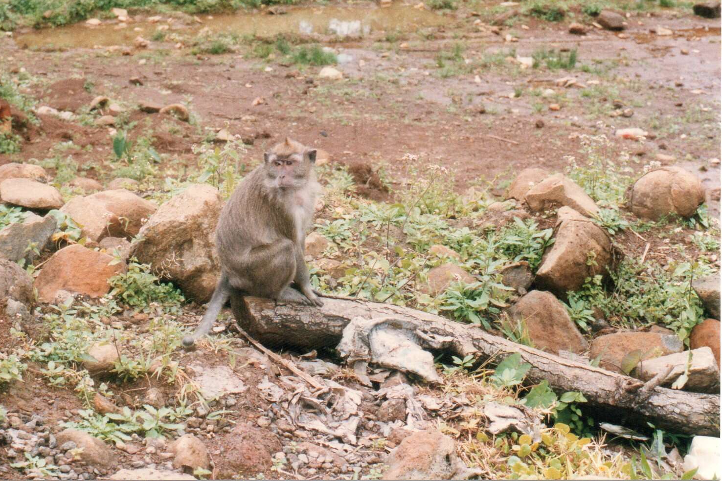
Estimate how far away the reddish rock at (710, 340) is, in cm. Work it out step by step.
Opposite edges: (717, 320), (720, 366)
Actual size ≈ 36.5 cm
Size in pixels = √((720 - 717)² + (366 - 320)²) = 46 px
Focal length ≈ 830 px
Depth = focal length · actual size / size in pixels = 830 · 36.5 / 46 = 658.6 cm
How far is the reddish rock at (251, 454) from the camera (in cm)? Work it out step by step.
Opposite edges: (219, 449), (281, 448)
Actual size ≈ 30.7 cm
Size in pixels = √((281 - 219)² + (449 - 448)²) = 62 px
Depth = focal length · actual size / size in pixels = 830 · 30.7 / 62 = 411.0 cm
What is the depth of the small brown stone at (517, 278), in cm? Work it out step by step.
Opposite edges: (520, 261), (520, 295)
Actual size ≈ 29.2 cm
Size in pixels = 295 - 261 = 34 px
Depth = focal length · actual size / size in pixels = 830 · 29.2 / 34 = 712.8 cm
